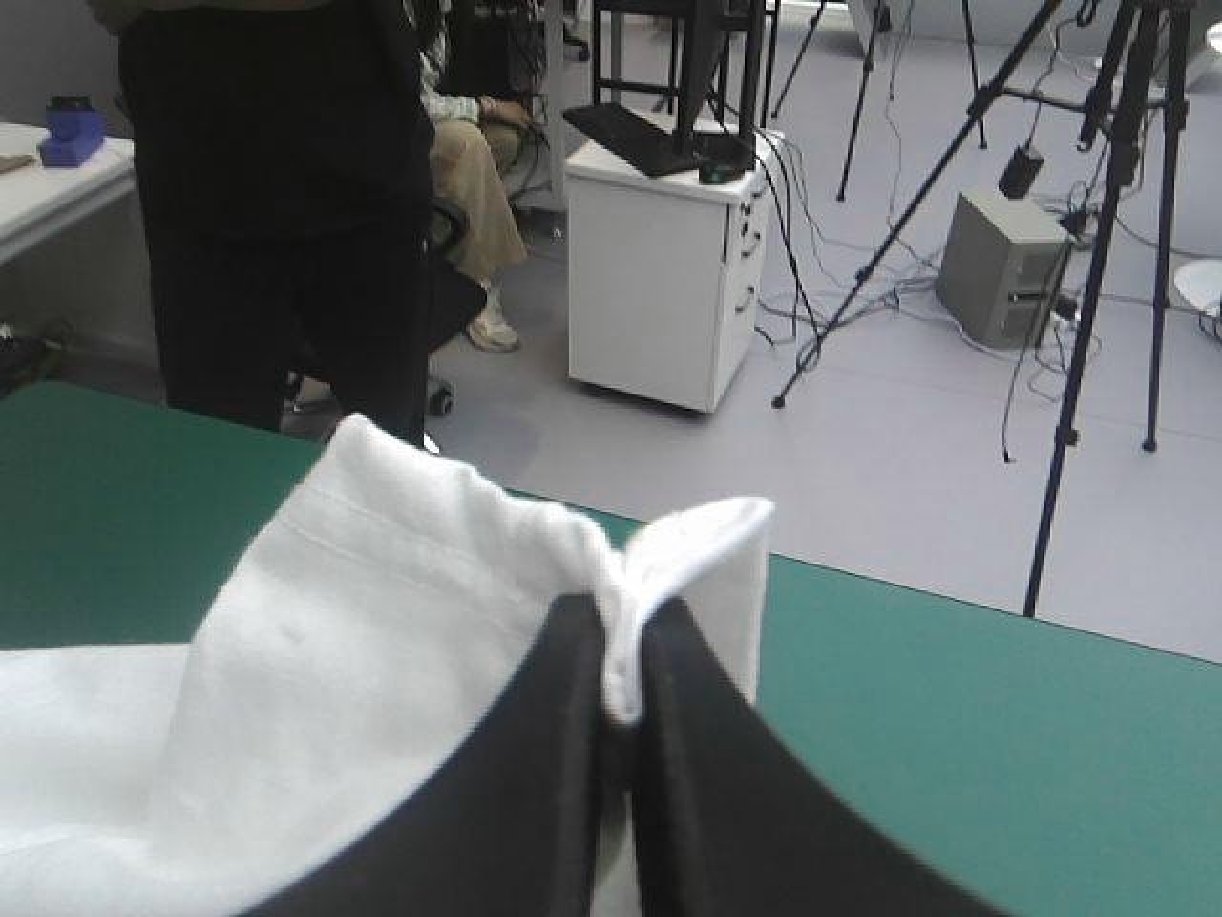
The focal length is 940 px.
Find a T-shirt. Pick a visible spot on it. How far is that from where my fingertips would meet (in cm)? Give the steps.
Where the fingertips would meet: at (618, 661), depth ≈ 12.2 cm
T-shirt: at (281, 125), depth ≈ 109.2 cm
Forward = object depth - fingertip depth = 109.2 - 12.2 = 97.0 cm
Right of the fingertips ≈ -37.7 cm
Down from the fingertips ≈ -36.4 cm
Distance = √(forward² + right² + down²) = √(97.0² + (-37.7)² + (-36.4)²) = 110.3 cm
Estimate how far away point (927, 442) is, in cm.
216.6
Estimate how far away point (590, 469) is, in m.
2.075
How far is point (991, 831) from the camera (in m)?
0.632
